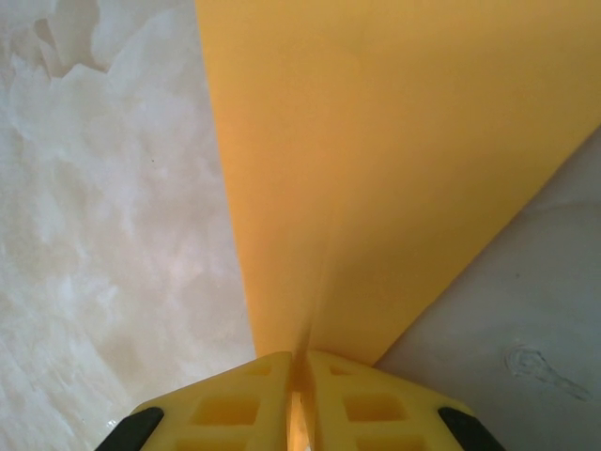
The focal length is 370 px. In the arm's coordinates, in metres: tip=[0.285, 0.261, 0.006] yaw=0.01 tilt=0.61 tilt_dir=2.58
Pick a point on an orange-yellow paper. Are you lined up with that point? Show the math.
Orange-yellow paper: pixel (389, 129)
Going straight down, the gripper lands at: (303, 369)
Gap right in the picture ~ 0.022 m
Gap up in the picture ~ 0.058 m
Picture right, in the arm's axes = (cos(yaw), sin(yaw)) = (cos(0.01), sin(0.01)) = (1.000, 0.010)
Picture up, in the arm's axes = (-sin(yaw), cos(yaw)) = (-0.010, 1.000)
Move = gap right * picture right + gap up * picture up = 0.022 * (1.000, 0.010) + 0.058 * (-0.010, 1.000) = (0.021, 0.058) m
New position = tip + move = (0.285, 0.261) + (0.021, 0.058) = (0.306, 0.319) m
Length of the move = sqrt(0.021**2 + 0.058**2) = 0.062 m
Lined up (within 0.02 m)? 0.062 >= 0.02, so no
